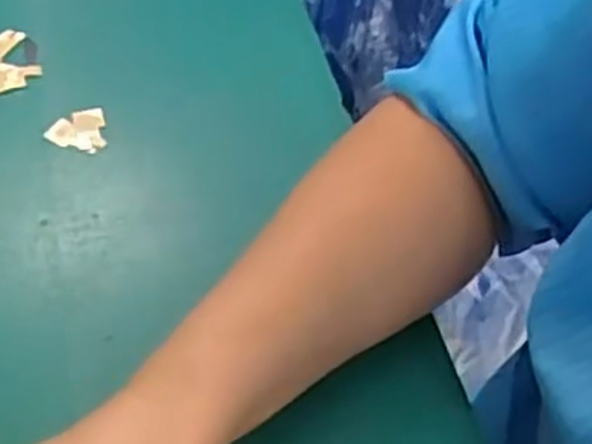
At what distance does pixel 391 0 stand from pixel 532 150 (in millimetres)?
560

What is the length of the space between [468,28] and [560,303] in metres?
0.123

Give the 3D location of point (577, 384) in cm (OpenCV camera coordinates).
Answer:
(8.9, 5.2, 30.8)

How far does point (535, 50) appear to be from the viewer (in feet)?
1.129

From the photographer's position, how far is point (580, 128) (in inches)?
13.47

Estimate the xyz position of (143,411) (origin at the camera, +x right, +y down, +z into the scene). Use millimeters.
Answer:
(-47, 59, 290)

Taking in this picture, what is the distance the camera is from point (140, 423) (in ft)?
0.942

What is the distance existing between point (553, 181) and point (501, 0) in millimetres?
73

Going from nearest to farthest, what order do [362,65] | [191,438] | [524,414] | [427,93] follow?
1. [191,438]
2. [427,93]
3. [524,414]
4. [362,65]

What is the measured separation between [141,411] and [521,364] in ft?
0.760

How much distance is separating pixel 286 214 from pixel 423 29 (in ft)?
1.737

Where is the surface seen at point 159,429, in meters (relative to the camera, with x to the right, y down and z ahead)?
(-0.042, 0.064, 0.287)

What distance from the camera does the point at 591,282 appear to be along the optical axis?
303mm

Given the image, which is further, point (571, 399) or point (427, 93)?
point (427, 93)

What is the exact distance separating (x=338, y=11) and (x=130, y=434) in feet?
2.250

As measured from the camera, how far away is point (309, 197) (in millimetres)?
369

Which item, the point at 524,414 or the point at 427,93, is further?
the point at 524,414

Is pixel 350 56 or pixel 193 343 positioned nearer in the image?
pixel 193 343

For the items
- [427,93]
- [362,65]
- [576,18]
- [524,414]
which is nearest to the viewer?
[576,18]

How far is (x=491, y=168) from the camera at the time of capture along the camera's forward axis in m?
0.373

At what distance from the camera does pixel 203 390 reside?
298 millimetres

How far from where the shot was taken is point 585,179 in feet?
1.153

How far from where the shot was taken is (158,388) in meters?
0.297
